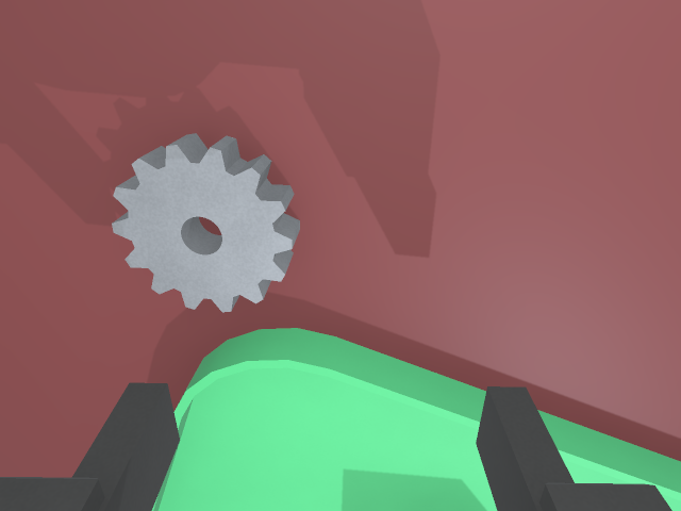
Of the surface at 4,419 and the gear at pixel 217,199, the lower depth value goes to the gear at pixel 217,199.
Of the two, the surface at 283,289 and the surface at 230,457, the farther is the surface at 230,457.
In this image, the depth of the surface at 13,40 is roughly 11.6 cm.
The direct distance between the surface at 57,314 and the gear at pixel 217,199 works out to 8.5 cm.
The scene depth at the surface at 57,314 is 15.7 cm.
